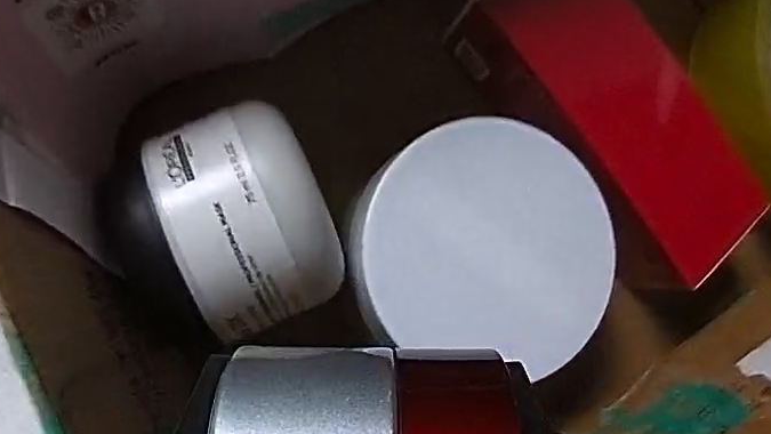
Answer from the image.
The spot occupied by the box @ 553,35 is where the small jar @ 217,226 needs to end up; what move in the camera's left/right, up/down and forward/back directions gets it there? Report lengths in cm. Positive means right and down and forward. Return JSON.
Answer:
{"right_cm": 8.3, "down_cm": -5.1, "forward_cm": 3.4}
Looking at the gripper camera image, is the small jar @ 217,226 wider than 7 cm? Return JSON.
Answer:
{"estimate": false}
